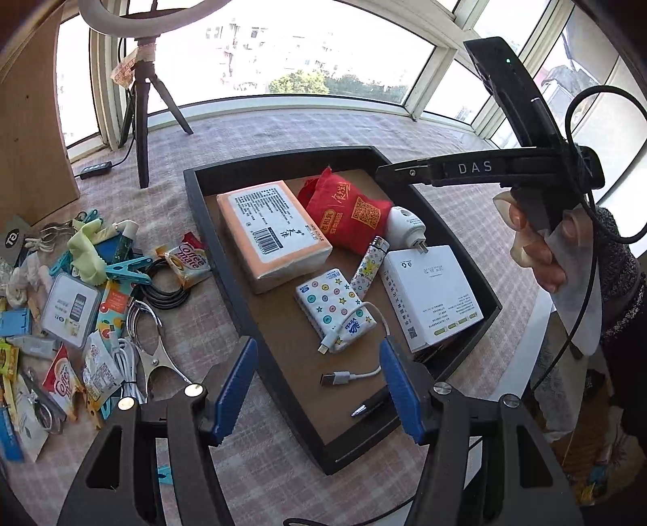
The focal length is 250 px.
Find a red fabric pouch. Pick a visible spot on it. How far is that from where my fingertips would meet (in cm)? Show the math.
Where the fingertips would meet: at (319, 339), depth ≈ 13.1 cm
Red fabric pouch: at (349, 218), depth ≈ 28.6 cm
Ahead = object depth - fingertip depth = 28.6 - 13.1 = 15.5 cm
Right of the fingertips ≈ 3.5 cm
Down from the fingertips ≈ -10.1 cm
Total distance = √(ahead² + right² + down²) = √(15.5² + 3.5² + (-10.1)²) = 18.8 cm
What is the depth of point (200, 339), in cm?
21.8
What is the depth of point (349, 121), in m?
0.547
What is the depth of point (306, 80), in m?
0.483
